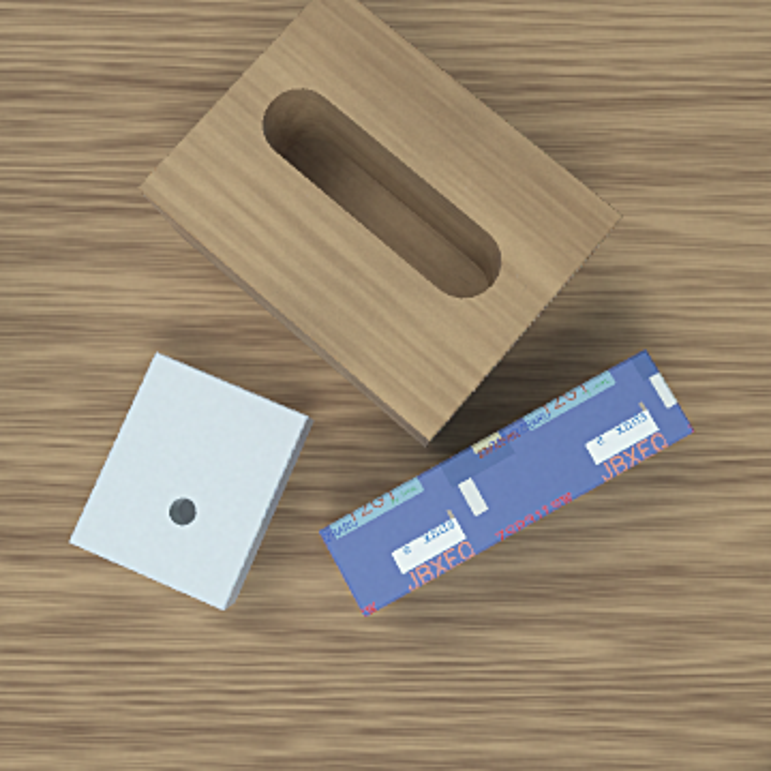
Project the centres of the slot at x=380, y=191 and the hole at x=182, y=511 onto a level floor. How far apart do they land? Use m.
0.111
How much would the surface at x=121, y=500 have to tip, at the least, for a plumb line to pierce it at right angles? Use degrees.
0
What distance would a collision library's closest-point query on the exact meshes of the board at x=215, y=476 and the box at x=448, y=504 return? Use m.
0.019
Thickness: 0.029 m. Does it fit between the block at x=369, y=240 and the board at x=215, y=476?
No
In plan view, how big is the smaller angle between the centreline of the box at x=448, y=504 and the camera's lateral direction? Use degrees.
29
